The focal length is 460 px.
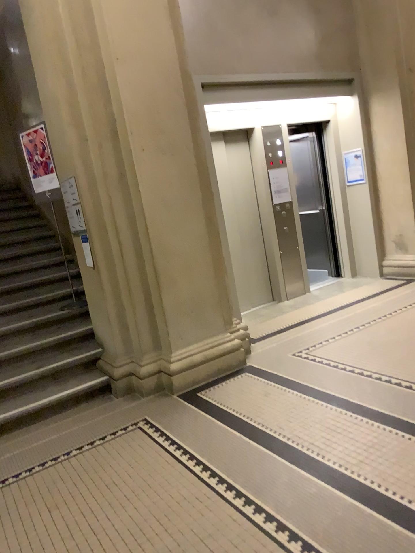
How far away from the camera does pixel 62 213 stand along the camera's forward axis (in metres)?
4.60

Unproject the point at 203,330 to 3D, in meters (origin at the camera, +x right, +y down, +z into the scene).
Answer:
(-0.03, 0.51, 3.87)

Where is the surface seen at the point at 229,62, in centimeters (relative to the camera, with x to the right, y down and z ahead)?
(24, -223, 491)

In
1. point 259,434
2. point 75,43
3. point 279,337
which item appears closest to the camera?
point 259,434

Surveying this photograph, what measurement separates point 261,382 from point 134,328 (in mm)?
1134

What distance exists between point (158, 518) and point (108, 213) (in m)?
2.25

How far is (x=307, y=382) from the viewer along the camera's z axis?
333cm

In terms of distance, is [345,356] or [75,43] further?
[345,356]

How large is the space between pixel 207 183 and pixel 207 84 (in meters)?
1.48

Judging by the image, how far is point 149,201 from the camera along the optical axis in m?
3.54

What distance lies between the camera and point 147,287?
3.71m

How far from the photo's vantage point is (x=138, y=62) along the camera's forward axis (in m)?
3.44

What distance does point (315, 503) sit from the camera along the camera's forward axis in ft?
6.77

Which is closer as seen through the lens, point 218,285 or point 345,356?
point 345,356

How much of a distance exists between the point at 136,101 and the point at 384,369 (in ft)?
8.84

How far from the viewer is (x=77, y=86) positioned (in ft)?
11.5

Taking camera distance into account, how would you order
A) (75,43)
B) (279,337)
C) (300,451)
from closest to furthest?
(300,451), (75,43), (279,337)

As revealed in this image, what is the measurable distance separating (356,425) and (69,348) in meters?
2.67

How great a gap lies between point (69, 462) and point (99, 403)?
84 cm

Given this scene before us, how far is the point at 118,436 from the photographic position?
119 inches

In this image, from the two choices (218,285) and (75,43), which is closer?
(75,43)

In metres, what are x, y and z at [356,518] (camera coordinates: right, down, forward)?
(0.63, 1.05, 1.93)

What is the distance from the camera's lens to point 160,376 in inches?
146
